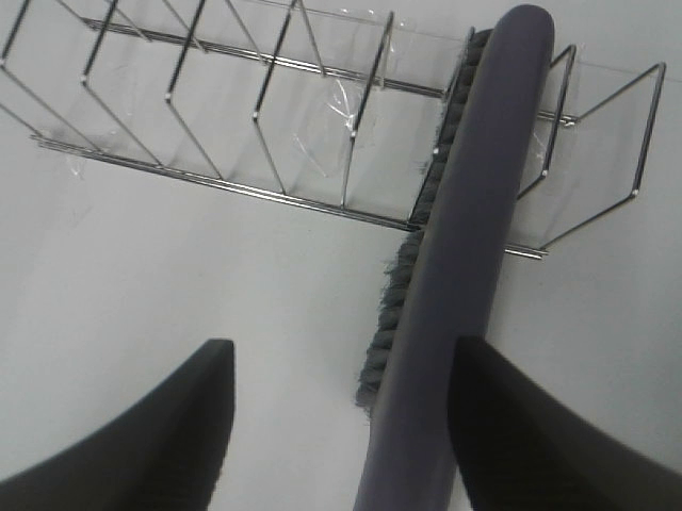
Which object has the greater depth, the point at (512, 472) or the point at (361, 144)? Answer in a sentence.
The point at (361, 144) is further away.

Depth reading at the point at (35, 130)? Answer in a sentence.
The camera is 32.0 cm from the point at (35, 130).

How far off is the point at (347, 220) from whoever took this picture? Tell me briefly.
Roughly 31.0 cm from the viewpoint.

Does the point at (10, 418) fall at a range of less than 50 cm from the camera? Return a boolean.
true

How far is the point at (315, 298) from me, looking through this camera? Tell me briefly.
Depth: 30.2 cm.

I'd like to know the distance between the point at (315, 298) and the point at (638, 70). Tell me briefly.
Roughly 23.1 cm in a straight line.

